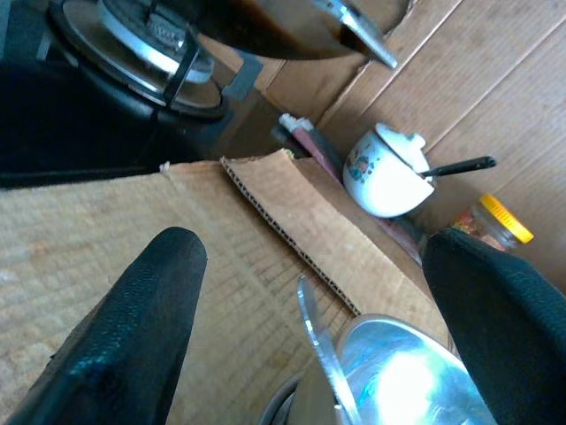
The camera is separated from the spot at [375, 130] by 0.45 m.
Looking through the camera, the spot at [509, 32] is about 0.45 m away.
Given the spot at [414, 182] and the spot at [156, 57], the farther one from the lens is the spot at [414, 182].
